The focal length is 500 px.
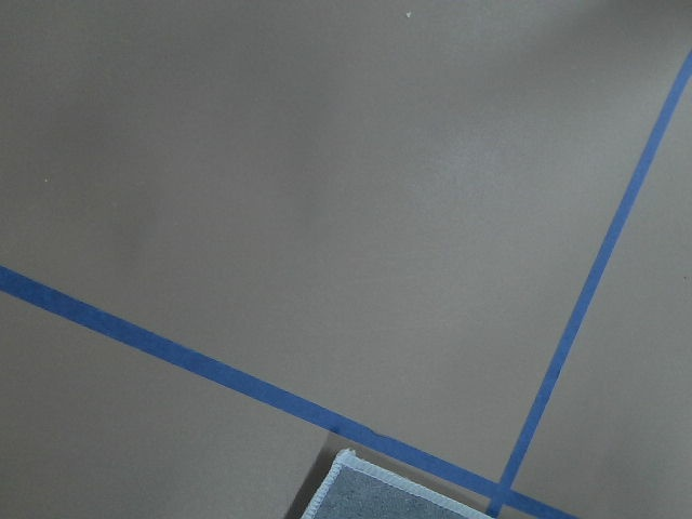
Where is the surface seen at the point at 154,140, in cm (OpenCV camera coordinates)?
(-9.1, -5.8, 23.9)

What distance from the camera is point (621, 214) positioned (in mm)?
328

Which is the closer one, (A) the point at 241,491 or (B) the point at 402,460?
(A) the point at 241,491

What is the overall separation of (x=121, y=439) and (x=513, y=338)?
0.224 m

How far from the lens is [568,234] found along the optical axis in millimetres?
316

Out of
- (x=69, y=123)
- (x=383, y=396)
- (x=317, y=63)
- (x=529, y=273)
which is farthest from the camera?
(x=529, y=273)

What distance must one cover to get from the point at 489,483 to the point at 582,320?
0.389ft

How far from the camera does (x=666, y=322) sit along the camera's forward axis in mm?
346

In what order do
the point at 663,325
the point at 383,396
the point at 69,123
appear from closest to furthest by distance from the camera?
the point at 69,123 → the point at 383,396 → the point at 663,325

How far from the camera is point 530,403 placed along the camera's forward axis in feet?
1.032

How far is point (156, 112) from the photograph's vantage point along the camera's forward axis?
238 millimetres

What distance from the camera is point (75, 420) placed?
0.772 feet

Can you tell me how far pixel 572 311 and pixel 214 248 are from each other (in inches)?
8.85

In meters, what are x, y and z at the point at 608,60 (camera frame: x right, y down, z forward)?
(0.166, -0.128, 0.317)

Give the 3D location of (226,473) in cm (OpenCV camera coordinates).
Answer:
(-6.2, 10.9, 25.9)

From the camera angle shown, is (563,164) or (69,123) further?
(563,164)

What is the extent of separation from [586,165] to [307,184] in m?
0.181

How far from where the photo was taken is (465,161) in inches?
11.43

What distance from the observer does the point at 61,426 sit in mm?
234

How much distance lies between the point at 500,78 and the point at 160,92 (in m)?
0.189

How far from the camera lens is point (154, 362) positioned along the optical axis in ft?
0.803

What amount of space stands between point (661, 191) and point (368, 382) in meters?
0.238

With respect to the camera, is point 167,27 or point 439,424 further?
point 439,424
